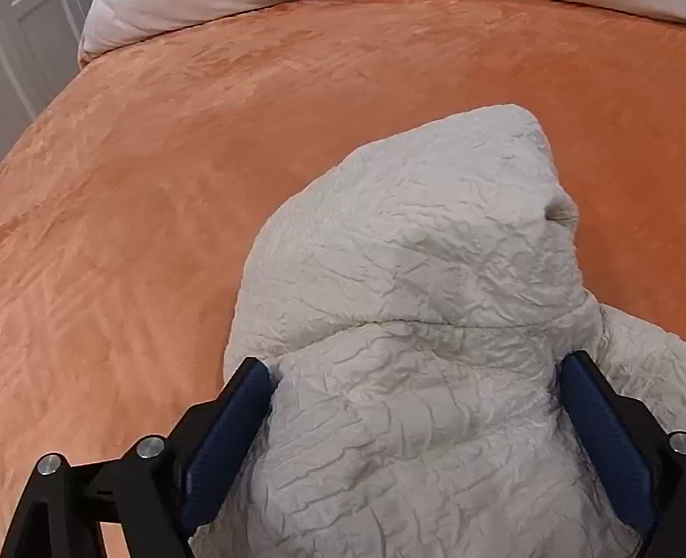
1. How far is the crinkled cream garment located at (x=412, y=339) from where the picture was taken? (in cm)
approximately 11.2 cm
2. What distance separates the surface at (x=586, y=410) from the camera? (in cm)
approximately 8.9 cm
